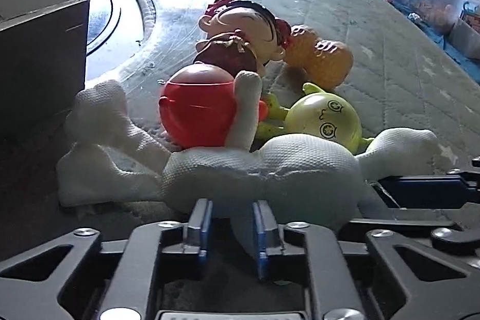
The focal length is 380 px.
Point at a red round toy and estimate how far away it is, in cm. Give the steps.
Position in the image: (199, 108)
Opposite edges: (158, 107), (237, 102)
Apparent size = sqrt((237 - 158)^2 + (107 - 102)^2) = 79 px
Real size: about 4.3 cm
Distance from the camera = focal length * real size / apparent size = 380 * 4.3 / 79 = 20.7 cm
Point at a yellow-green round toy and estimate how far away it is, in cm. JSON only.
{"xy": [325, 116], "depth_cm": 22.4}
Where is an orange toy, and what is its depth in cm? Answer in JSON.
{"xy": [319, 57], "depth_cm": 30.3}
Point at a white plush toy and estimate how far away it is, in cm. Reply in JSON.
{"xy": [270, 171], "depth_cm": 17.0}
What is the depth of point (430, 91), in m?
0.406
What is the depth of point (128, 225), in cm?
17.7
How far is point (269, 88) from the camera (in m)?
0.300
